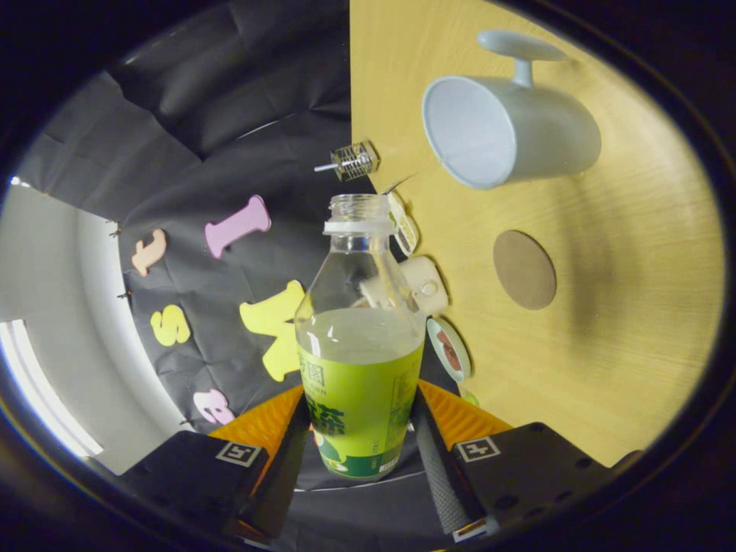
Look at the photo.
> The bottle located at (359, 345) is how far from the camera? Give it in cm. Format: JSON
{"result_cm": 9.1}
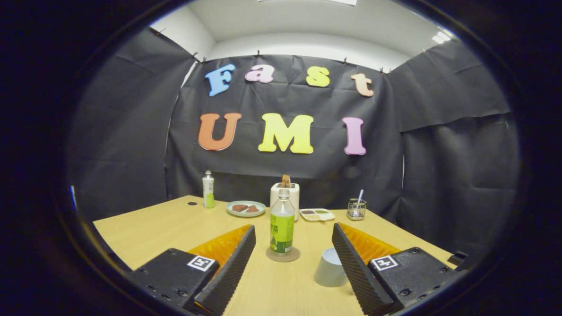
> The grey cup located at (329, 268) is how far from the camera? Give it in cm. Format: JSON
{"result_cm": 18.7}
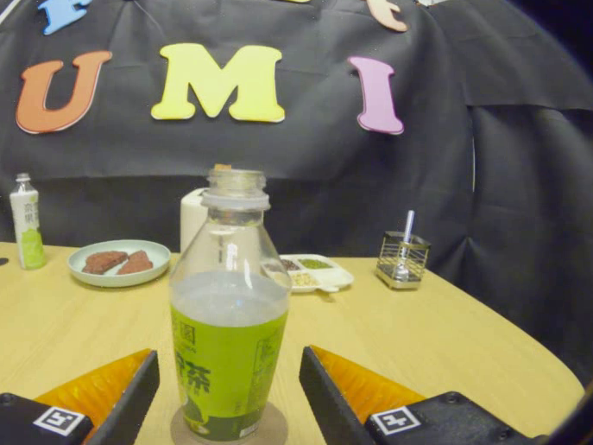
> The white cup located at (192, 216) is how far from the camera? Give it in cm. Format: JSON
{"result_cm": 38.4}
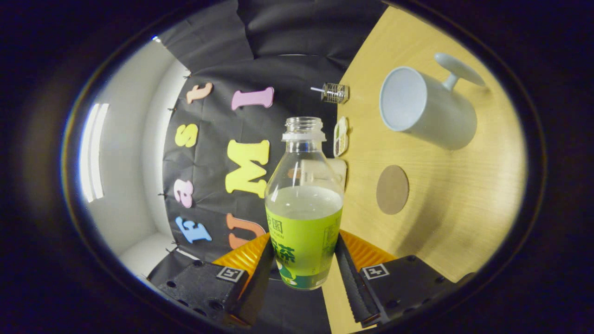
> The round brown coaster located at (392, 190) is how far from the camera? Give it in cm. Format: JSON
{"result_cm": 23.2}
